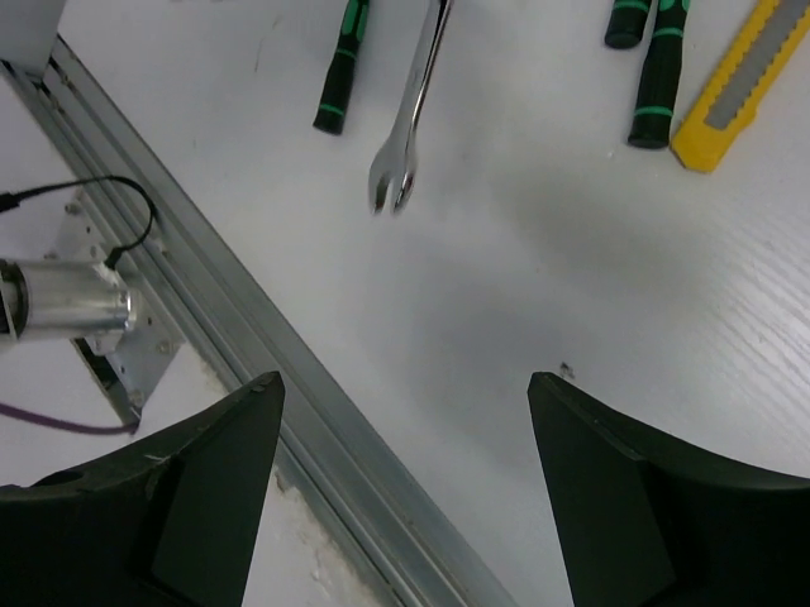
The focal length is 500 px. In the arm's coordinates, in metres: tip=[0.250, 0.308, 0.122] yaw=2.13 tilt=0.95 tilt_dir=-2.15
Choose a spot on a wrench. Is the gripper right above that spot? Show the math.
Wrench: at (395, 170)
Spot straight below the gripper: (533, 348)
Error right in the image ≈ -0.028 m
Error up in the image ≈ 0.078 m
Image right, in the arm's axes = (cos(yaw), sin(yaw)) = (cos(2.13), sin(2.13)) = (-0.531, 0.848)
Image up, in the arm's axes = (-sin(yaw), cos(yaw)) = (-0.848, -0.531)
Move = error right × image right + error up × image up = -0.028 × (-0.531, 0.848) + 0.078 × (-0.848, -0.531) = (-0.051, -0.065) m
New position = tip + move = (0.250, 0.308) + (-0.051, -0.065) = (0.199, 0.243) m
Distance to move = √((-0.051)² + (-0.065)²) = 0.083 m
Lined up (within 0.02 m)? 0.083 ≥ 0.02, so no
